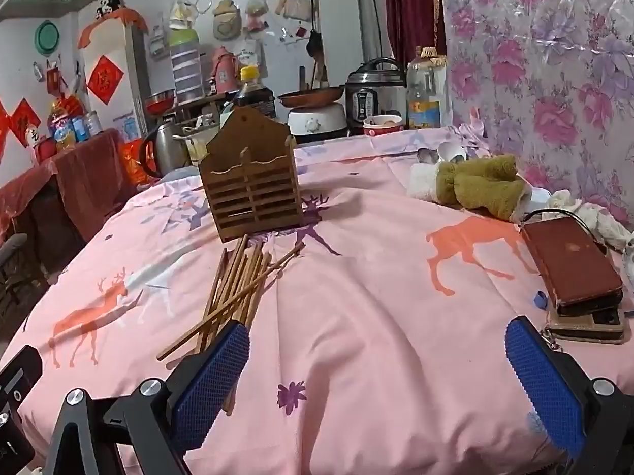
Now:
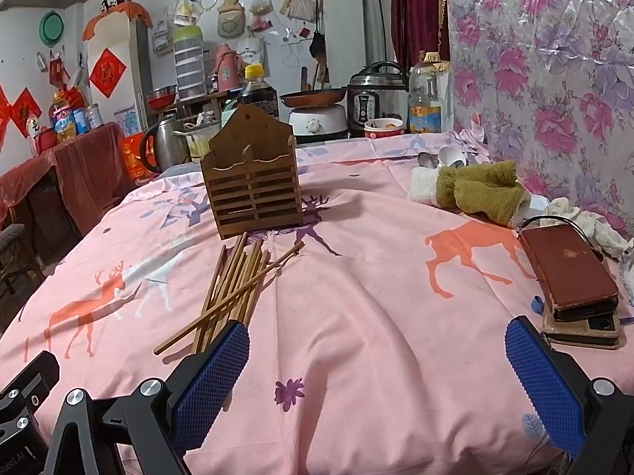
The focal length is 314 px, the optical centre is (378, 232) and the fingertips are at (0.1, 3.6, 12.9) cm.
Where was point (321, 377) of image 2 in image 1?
[323, 379]
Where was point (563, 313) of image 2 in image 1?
[567, 308]
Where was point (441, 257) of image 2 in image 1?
[443, 253]
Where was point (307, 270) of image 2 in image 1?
[308, 271]
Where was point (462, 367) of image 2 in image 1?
[464, 366]
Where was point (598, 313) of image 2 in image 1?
[602, 308]
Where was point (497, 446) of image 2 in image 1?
[501, 445]
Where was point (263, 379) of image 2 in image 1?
[265, 381]
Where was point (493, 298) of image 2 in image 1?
[495, 294]
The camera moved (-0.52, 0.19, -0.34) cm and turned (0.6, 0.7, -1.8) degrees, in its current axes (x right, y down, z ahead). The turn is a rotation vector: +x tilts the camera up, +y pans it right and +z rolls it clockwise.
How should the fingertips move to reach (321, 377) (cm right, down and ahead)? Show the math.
In image 1: (323, 379)
Lens distortion: too large to triangulate
Depth by eye ≈ 23.9 cm
Right of the camera ≈ -4.7 cm
Down from the camera ≈ 12.2 cm
Offset = (right, down, depth) - fingertips = (-4.7, 12.2, 23.9) - (0.1, 3.6, 12.9) = (-4.8, 8.6, 11.0) cm
Between the fingers? no
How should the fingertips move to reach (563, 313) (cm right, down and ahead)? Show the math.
In image 1: (567, 308)
Lens distortion: too large to triangulate
Depth by eye ≈ 24.9 cm
Right of the camera ≈ 17.4 cm
Down from the camera ≈ 7.7 cm
Offset = (right, down, depth) - fingertips = (17.4, 7.7, 24.9) - (0.1, 3.6, 12.9) = (17.3, 4.1, 12.0) cm
Between the fingers? no
